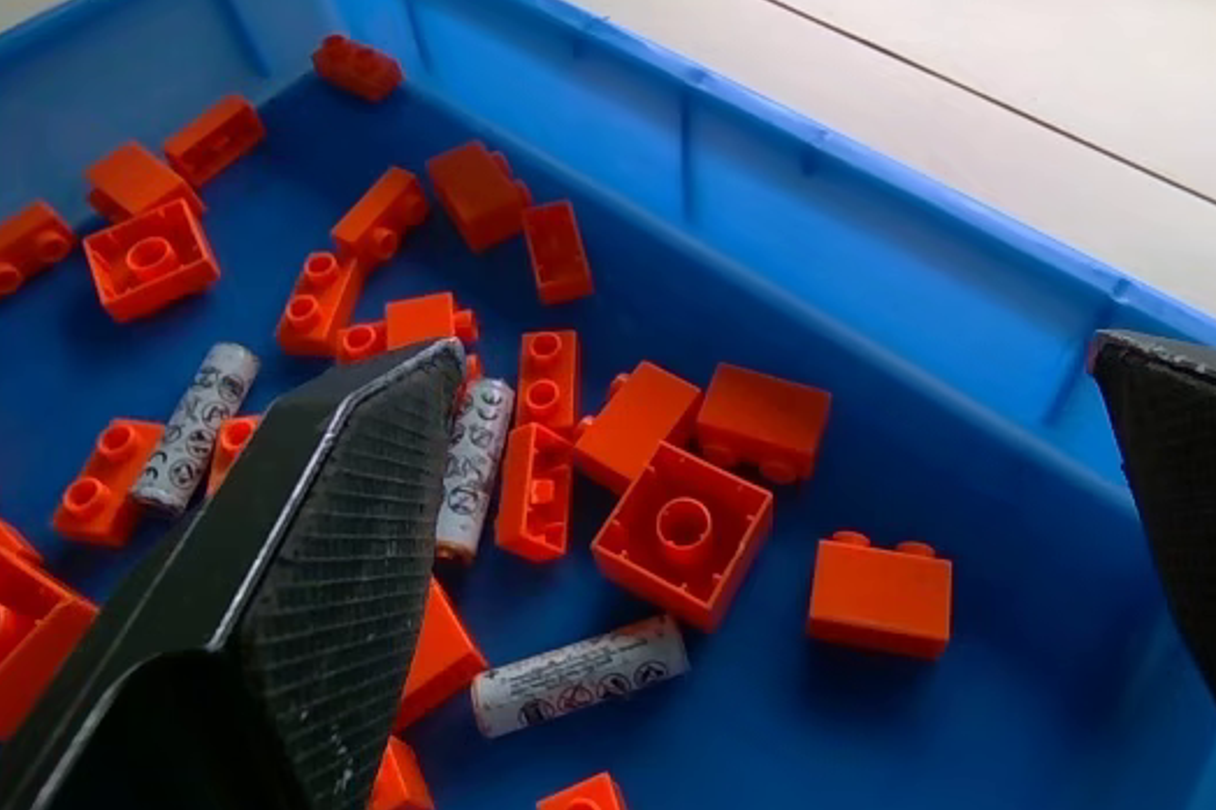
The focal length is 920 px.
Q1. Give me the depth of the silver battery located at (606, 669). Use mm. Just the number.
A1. 195

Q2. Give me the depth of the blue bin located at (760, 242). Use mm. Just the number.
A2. 257

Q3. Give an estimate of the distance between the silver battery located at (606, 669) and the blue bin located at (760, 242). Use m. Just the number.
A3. 0.12

